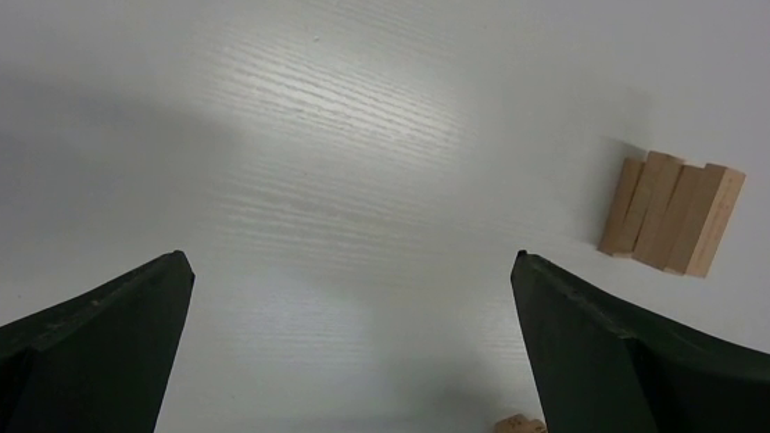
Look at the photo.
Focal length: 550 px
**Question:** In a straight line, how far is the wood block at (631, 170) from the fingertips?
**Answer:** Roughly 12.7 in.

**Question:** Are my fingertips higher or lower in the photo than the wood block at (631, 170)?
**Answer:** Lower.

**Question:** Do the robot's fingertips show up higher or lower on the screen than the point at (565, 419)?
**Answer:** Higher.

